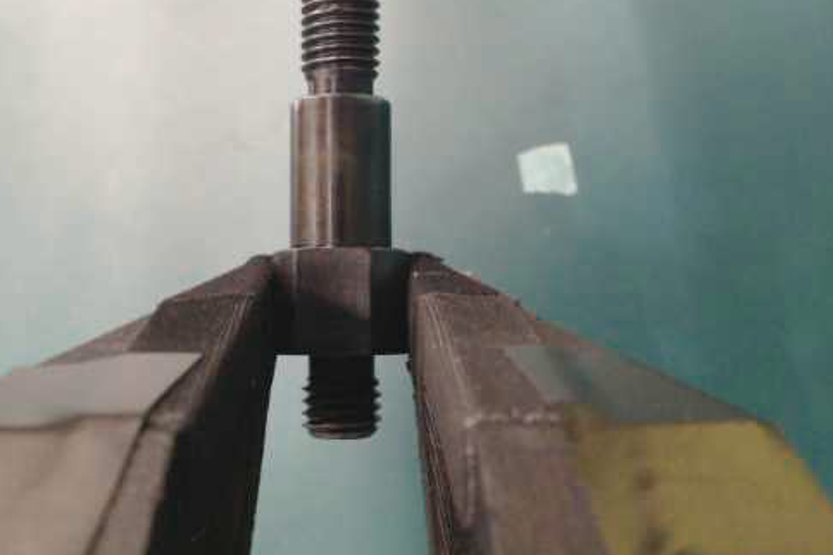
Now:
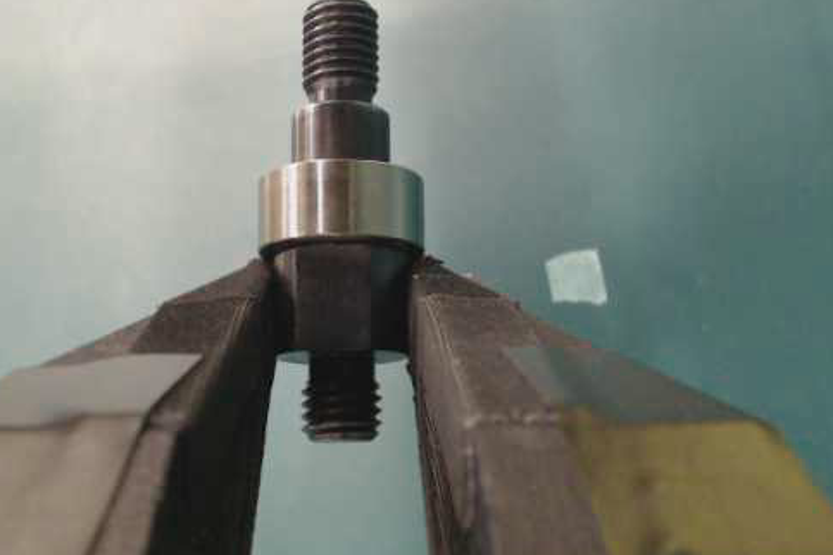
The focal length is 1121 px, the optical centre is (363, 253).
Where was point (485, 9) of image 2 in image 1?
out of view
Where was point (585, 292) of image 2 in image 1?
[556, 182]
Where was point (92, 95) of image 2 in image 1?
[79, 8]
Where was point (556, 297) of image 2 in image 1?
[527, 187]
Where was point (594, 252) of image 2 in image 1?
[565, 146]
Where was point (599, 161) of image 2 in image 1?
[570, 63]
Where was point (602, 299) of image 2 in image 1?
[573, 188]
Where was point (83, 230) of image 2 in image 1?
[71, 135]
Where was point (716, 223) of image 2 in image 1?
[682, 120]
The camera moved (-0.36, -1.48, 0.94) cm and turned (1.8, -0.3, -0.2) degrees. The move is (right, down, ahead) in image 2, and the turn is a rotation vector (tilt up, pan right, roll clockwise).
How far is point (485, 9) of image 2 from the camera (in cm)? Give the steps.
Same point in image 1: out of view, so can't triangulate
Depth ≈ 28.0 cm
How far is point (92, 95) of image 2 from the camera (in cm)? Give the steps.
Same point in image 1: (79, 8)
Lens distortion: small
Corrected for the turn = (79, 8) rotated by (-1.8, 0.3, 0.2) degrees = (88, 44)
Disparity in y = 44 - 95 = -51 px
Pixels from centre = 44 - 253 = -209 px
Depth = (focal length · move down - pixels from centre · move ahead) / disparity = (1121 · (-1.48) - (-209) · 0.94) / (-51) = (-1659.08 - (-196.46)) / (-51) = -1462.62 / (-51) = 28.7 cm
